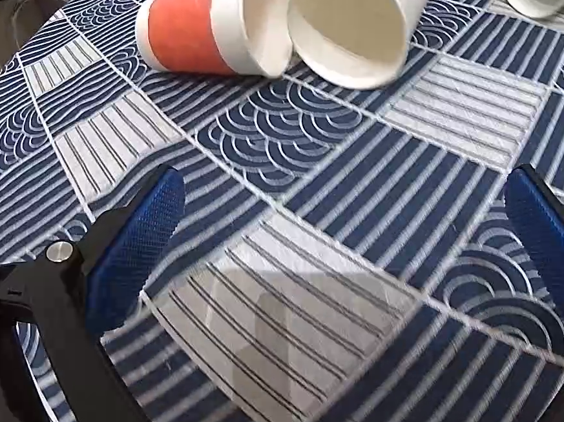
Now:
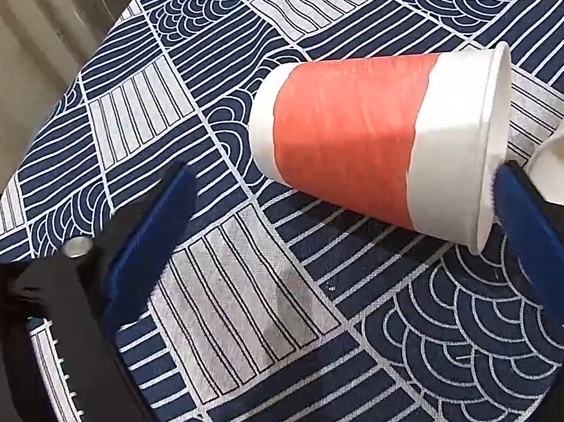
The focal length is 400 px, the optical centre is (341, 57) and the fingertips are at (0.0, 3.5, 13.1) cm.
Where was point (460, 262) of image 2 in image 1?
[260, 97]
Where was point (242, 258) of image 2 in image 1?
[126, 116]
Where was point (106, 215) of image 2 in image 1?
[35, 118]
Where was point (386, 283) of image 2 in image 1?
[213, 112]
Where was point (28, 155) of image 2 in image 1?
out of view
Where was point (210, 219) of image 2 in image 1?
[107, 102]
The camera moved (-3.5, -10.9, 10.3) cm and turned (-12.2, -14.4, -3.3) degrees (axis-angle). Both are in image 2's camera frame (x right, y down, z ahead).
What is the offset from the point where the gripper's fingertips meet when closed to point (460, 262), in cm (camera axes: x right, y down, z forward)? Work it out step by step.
Same point in image 1: (260, 97)
Lens distortion: too large to triangulate
Estimated depth ~ 13.6 cm
Right of the camera ~ 4.7 cm
Down from the camera ~ 8.1 cm
Offset = (right, down, depth) - fingertips = (4.7, 8.1, 13.6) - (0.0, 3.5, 13.1) = (4.7, 4.6, 0.5) cm
Would closing now pinch that exact spot? no
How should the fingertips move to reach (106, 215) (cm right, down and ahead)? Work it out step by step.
Same point in image 1: (35, 118)
Lens distortion: too large to triangulate
Estimated depth ~ 18.0 cm
Right of the camera ~ -13.0 cm
Down from the camera ~ 8.8 cm
Offset = (right, down, depth) - fingertips = (-13.0, 8.8, 18.0) - (0.0, 3.5, 13.1) = (-13.0, 5.3, 4.9) cm
Would closing now pinch that exact spot? no
